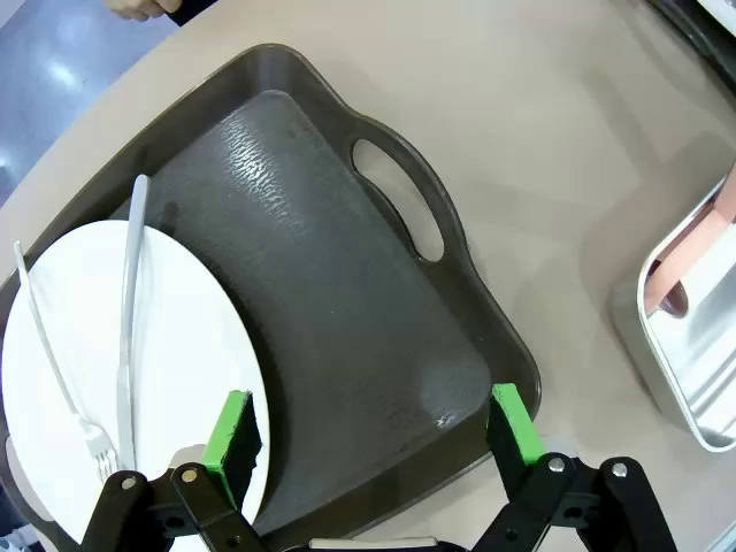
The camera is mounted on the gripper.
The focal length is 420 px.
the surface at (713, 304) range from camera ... 21.2 cm
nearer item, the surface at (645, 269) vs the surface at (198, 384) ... The surface at (645, 269)
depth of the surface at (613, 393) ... 21.8 cm
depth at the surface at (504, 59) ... 25.0 cm
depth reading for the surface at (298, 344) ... 24.2 cm
